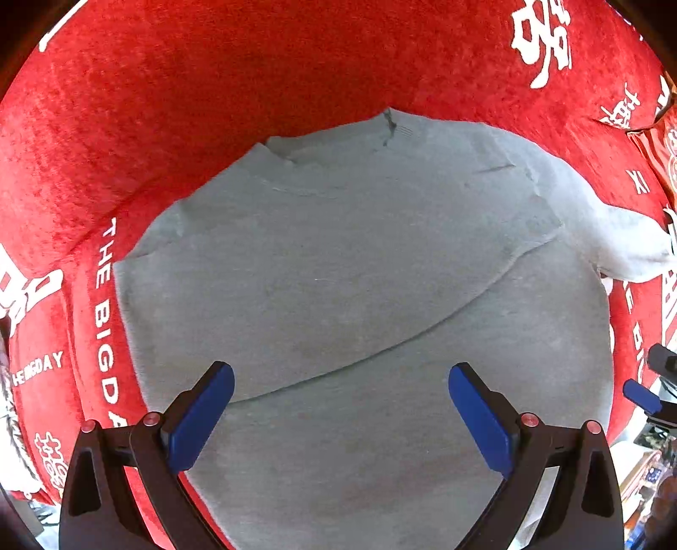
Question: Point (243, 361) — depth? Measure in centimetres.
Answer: approximately 17.9cm

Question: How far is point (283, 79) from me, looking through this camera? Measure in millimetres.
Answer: approximately 150mm

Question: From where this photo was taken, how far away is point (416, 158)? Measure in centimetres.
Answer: approximately 21.7cm

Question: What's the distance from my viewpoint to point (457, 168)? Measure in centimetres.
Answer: approximately 21.4cm

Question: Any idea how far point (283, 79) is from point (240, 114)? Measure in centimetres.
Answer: approximately 4.9cm

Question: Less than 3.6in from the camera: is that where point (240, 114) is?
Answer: nope

